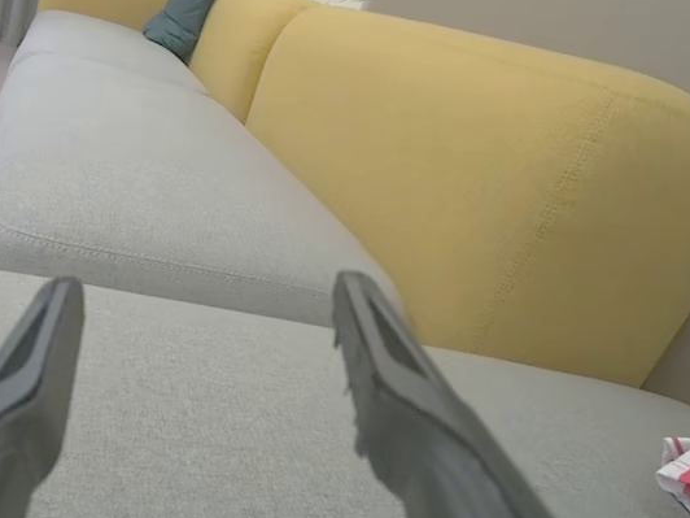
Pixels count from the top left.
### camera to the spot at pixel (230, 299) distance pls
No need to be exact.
About 70 centimeters

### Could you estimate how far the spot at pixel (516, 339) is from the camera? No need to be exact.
About 83 centimeters

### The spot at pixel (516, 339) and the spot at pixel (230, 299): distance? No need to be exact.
About 36 centimeters

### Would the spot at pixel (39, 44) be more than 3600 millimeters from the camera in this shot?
No

